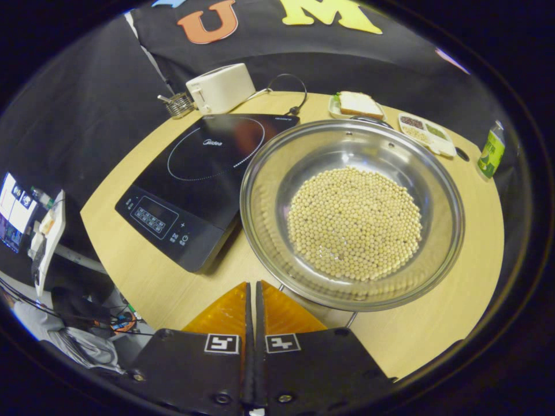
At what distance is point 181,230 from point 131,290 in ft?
0.533

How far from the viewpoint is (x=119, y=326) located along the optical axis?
623mm

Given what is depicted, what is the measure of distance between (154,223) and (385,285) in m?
0.296

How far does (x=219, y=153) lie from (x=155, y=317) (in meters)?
0.305

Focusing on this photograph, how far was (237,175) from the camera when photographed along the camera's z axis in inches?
9.62

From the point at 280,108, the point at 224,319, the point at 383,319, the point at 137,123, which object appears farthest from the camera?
the point at 137,123

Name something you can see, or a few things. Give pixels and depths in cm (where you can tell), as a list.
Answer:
- sandwich [359,104]: 37.3 cm
- small wire basket [178,104]
- thin wire handle [352,319]
- steel pot [284,156]: 24.9 cm
- green bottle [491,153]
- white toaster [219,86]: 41.0 cm

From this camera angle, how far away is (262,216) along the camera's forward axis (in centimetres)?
20.9

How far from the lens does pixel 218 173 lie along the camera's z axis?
0.823ft

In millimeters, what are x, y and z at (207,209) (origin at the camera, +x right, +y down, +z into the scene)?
(-85, 2, 215)

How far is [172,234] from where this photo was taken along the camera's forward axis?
0.196m

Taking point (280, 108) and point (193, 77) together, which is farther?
point (193, 77)

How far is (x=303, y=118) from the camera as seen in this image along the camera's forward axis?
423mm

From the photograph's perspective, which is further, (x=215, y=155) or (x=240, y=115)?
(x=240, y=115)

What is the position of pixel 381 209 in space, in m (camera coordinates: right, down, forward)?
(0.146, 0.001, 0.231)

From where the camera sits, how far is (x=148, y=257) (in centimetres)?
23.2

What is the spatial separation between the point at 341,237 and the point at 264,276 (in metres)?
0.108

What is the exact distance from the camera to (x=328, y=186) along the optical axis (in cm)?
25.6
